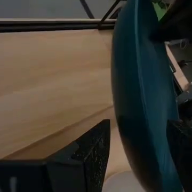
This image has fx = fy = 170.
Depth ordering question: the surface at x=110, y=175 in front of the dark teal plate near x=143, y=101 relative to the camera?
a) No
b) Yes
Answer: a) No
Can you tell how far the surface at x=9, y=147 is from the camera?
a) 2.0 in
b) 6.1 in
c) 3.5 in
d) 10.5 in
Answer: d) 10.5 in
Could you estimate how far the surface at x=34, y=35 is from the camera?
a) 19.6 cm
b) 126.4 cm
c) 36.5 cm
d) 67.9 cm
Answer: c) 36.5 cm
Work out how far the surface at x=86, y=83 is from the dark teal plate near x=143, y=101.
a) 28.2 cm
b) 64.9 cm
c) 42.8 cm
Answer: a) 28.2 cm
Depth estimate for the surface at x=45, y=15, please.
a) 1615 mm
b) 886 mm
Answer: a) 1615 mm
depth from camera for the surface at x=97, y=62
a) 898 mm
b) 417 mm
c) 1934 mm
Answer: b) 417 mm
